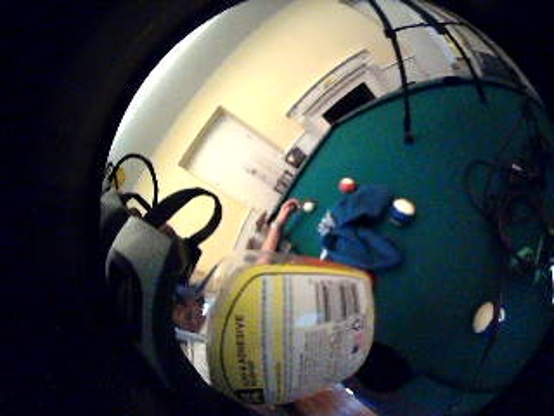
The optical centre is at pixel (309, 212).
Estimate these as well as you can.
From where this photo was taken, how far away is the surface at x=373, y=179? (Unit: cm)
About 42.6 cm from the camera.
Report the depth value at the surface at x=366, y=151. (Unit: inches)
Its depth is about 21.7 in.
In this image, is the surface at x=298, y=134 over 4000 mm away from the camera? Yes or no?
no
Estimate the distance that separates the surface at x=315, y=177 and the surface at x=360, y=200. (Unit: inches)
Close to 23.1 in.
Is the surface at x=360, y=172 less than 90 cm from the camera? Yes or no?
yes
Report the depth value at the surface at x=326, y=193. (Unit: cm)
The camera is 64.3 cm from the surface at x=326, y=193.
